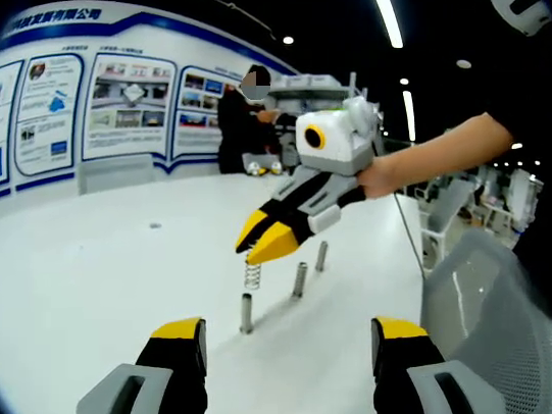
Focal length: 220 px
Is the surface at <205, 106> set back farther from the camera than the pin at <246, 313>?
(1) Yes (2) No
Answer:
1
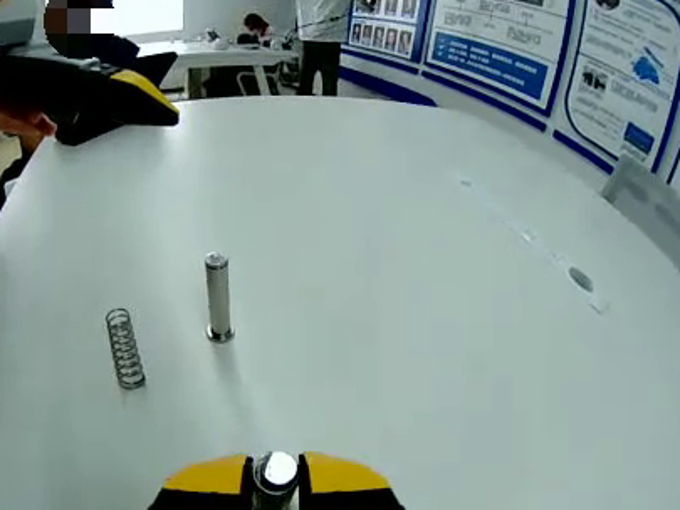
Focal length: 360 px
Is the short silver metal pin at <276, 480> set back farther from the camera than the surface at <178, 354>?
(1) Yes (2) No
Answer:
2
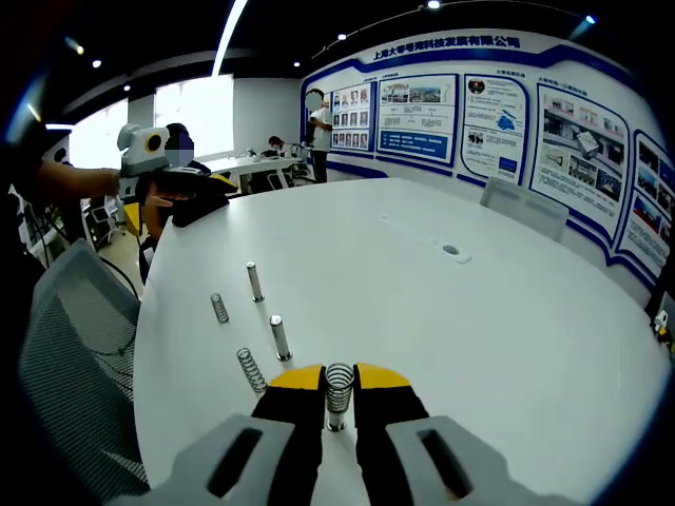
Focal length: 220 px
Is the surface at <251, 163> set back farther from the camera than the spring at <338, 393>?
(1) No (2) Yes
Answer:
2
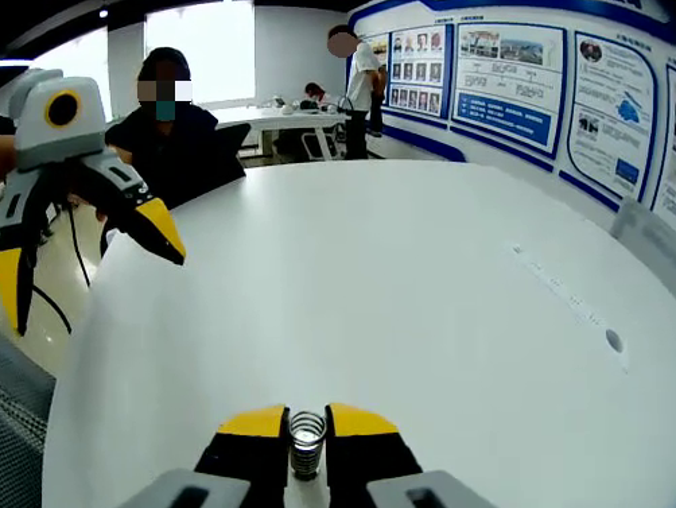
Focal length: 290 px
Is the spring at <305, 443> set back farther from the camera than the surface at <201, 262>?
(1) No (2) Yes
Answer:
1
